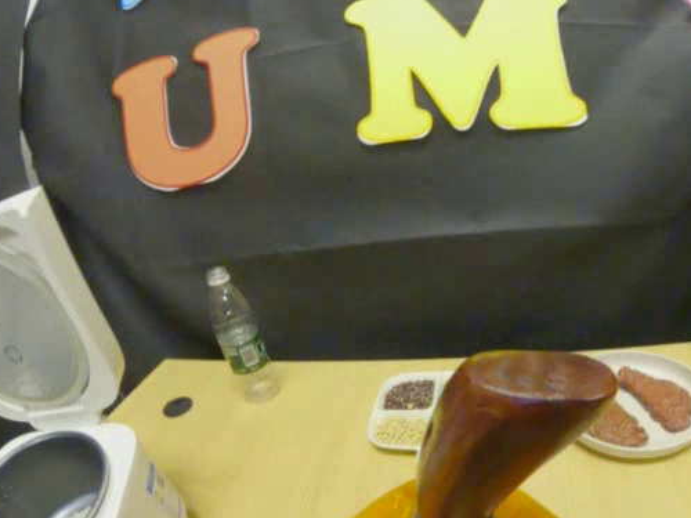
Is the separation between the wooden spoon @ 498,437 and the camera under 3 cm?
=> Nope.
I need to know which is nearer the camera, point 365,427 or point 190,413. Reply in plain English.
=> Pretty sure it's point 365,427.
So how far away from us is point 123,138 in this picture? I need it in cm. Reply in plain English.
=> Close to 77.1 cm.
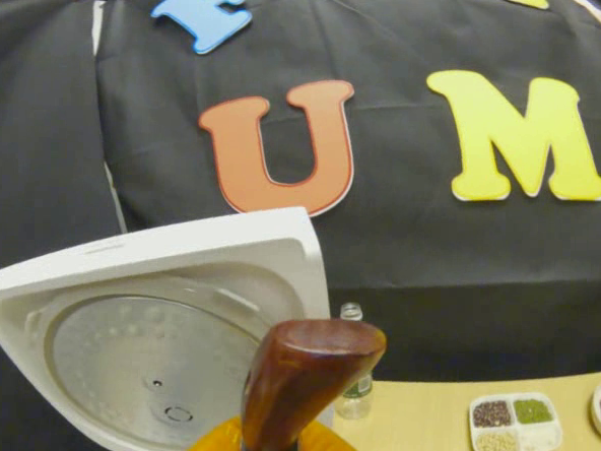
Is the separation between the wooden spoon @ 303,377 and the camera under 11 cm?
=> Yep.
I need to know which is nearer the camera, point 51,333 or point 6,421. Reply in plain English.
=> Pretty sure it's point 51,333.
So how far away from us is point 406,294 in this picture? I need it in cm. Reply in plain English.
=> Close to 59.3 cm.
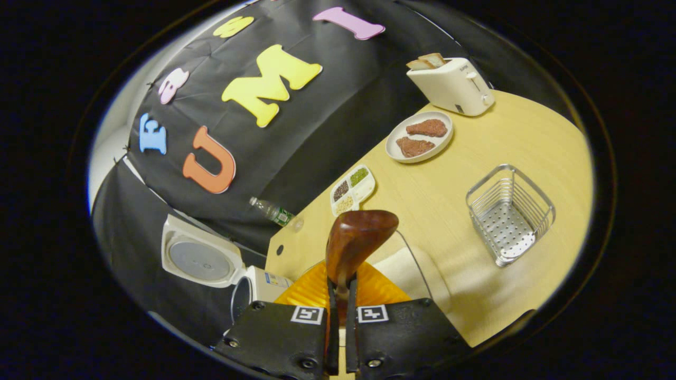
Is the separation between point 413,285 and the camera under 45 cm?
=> Yep.
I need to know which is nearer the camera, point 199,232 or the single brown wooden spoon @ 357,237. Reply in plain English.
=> Pretty sure it's the single brown wooden spoon @ 357,237.
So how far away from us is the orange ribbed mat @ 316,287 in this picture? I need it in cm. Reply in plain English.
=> Close to 9.3 cm.
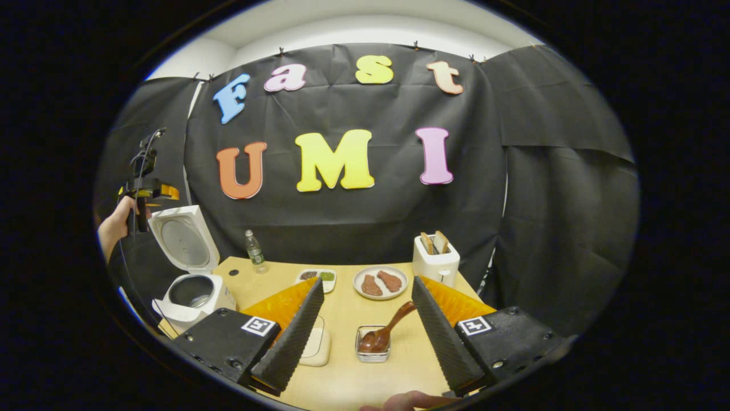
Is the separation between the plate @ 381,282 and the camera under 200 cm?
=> Yep.
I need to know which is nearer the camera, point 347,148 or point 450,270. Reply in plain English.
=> Pretty sure it's point 450,270.
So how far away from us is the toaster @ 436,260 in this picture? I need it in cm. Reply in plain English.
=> Close to 52.3 cm.
